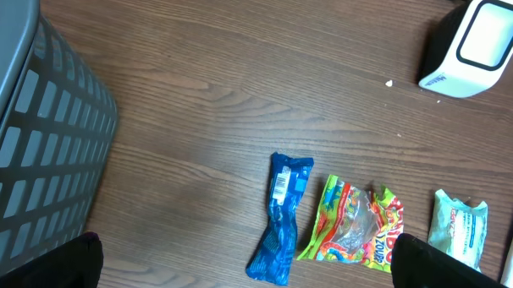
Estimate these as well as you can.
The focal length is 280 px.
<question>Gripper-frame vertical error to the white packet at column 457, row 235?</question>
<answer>down by 21.0 cm</answer>
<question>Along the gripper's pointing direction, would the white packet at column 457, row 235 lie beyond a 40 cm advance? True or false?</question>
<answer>false</answer>
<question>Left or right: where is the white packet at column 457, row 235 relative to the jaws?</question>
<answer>right</answer>
